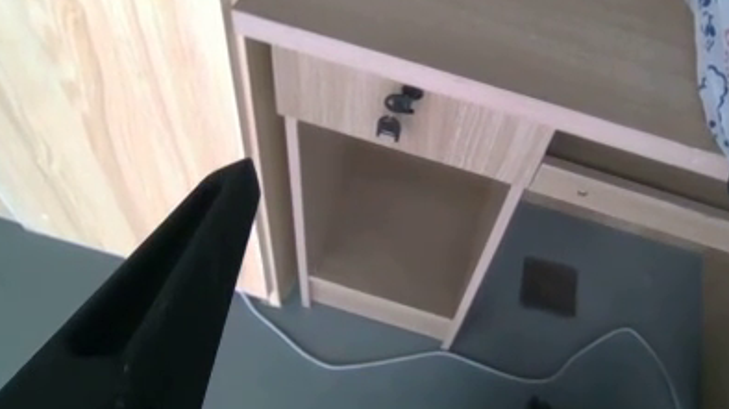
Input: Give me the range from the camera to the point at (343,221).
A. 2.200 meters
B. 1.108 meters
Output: B. 1.108 meters
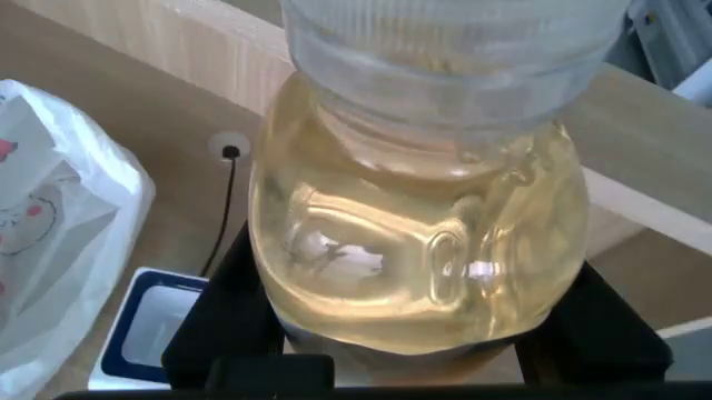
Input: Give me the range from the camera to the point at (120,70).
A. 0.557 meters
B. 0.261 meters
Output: A. 0.557 meters
